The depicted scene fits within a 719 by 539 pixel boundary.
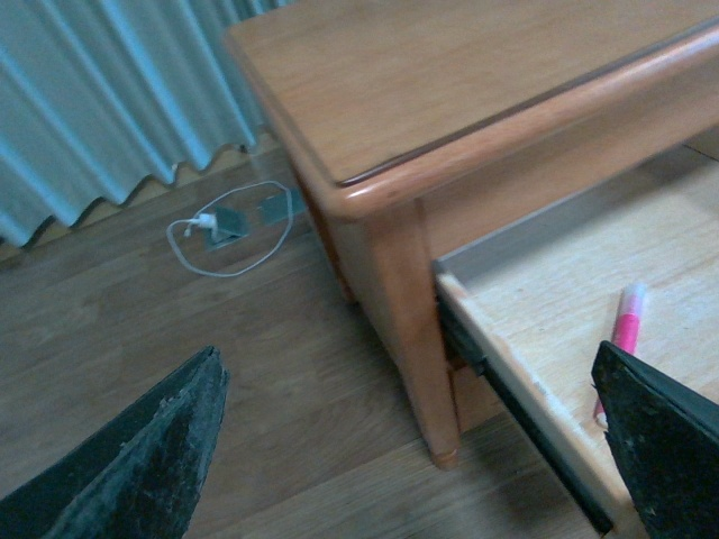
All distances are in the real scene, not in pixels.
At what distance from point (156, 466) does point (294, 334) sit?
2.673 ft

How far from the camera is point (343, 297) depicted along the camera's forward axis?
911 millimetres

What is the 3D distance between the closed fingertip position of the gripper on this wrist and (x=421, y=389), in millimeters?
344

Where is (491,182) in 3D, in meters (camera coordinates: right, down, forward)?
(0.087, -0.061, 0.293)

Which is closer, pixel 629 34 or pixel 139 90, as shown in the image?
pixel 629 34

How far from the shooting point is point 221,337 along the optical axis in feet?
3.001

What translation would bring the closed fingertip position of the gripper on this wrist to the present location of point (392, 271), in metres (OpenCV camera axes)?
(0.013, -0.022, 0.207)

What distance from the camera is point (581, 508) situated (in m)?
0.266

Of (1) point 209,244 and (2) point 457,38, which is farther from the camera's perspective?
(1) point 209,244

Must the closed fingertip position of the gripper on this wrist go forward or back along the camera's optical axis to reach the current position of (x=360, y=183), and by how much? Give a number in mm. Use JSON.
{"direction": "forward", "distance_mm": 149}

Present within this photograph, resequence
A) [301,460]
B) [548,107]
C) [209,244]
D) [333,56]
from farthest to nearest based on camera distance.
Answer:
1. [209,244]
2. [301,460]
3. [333,56]
4. [548,107]

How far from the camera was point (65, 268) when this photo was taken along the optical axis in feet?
3.994

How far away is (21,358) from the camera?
1007 millimetres

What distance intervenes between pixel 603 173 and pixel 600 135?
1.65 inches

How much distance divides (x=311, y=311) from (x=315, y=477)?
33.1 cm

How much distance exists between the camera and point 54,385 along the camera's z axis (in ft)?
3.046

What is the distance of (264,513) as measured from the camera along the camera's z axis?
25.77 inches

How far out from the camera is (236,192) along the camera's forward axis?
1286 millimetres

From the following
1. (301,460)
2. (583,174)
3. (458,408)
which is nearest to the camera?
(583,174)

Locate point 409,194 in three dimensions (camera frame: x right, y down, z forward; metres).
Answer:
(0.029, -0.046, 0.256)

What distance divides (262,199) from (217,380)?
1.185 m

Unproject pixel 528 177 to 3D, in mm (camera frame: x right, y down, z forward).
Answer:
(115, -67, 303)

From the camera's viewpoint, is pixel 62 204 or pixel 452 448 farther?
pixel 62 204

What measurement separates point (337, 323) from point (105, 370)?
1.647 feet

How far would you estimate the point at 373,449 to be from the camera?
68.1 cm

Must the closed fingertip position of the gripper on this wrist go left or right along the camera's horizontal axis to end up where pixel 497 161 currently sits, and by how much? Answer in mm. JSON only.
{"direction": "right", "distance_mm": 76}

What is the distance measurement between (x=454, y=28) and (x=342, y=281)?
52.6 centimetres
